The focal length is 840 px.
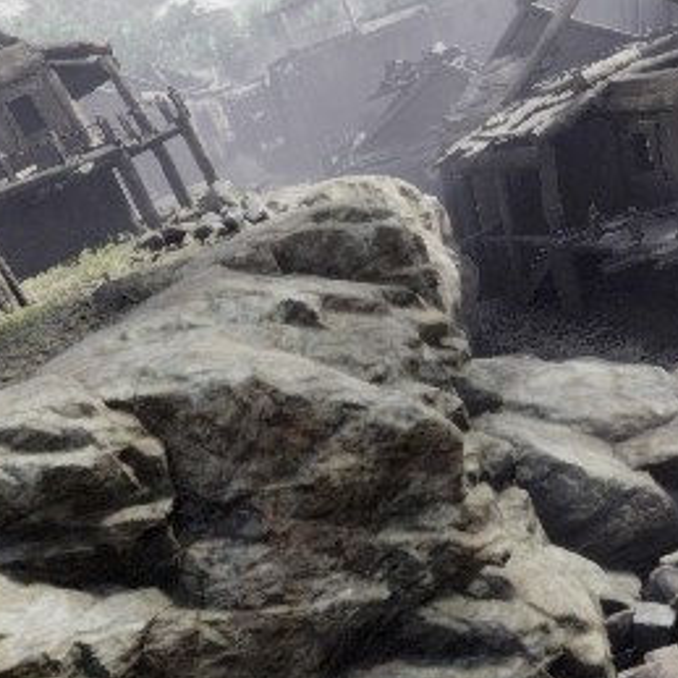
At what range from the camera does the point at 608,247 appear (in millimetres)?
21271

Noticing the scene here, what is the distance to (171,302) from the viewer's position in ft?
41.9

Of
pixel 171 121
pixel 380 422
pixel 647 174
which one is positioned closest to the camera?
pixel 380 422

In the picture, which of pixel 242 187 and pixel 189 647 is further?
pixel 242 187

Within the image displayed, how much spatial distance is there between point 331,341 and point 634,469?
213 inches

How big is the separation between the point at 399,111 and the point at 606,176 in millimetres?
17443

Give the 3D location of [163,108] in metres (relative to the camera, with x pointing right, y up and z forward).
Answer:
(-5.07, 6.34, 26.52)

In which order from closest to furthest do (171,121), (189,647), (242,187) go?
(189,647), (171,121), (242,187)

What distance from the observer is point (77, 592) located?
7708 millimetres

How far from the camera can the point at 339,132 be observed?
66.3 meters

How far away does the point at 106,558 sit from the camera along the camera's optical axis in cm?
798

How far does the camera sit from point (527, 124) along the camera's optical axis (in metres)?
24.2

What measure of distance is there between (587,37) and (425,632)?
1186 inches

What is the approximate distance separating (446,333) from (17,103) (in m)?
18.8

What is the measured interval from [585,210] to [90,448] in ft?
67.3

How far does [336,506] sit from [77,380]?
131 inches

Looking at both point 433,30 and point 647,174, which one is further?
point 433,30

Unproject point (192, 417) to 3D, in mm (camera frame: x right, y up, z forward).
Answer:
(-1507, -858, 8694)

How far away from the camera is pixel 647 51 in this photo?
29710 millimetres

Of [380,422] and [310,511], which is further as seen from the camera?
[380,422]

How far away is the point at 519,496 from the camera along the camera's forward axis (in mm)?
12110

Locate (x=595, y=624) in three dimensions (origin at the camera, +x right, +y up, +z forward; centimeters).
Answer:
(306, -339, 941)

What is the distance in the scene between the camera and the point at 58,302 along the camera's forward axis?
15.9 meters
